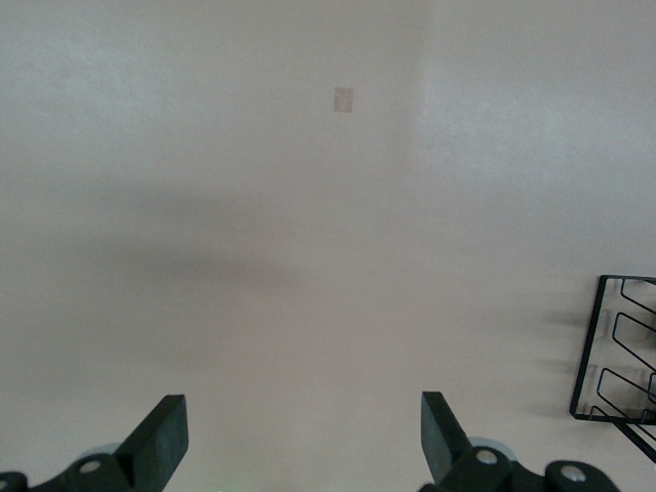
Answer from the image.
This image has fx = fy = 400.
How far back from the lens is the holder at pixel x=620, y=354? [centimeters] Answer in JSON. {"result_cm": 57.8}
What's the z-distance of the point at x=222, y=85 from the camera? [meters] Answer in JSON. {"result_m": 0.511}
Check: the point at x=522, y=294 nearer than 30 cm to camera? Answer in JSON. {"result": false}
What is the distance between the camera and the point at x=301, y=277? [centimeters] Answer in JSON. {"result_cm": 56.8}
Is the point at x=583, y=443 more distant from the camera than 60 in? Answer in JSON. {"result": false}
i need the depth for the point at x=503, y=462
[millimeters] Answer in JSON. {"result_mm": 102}
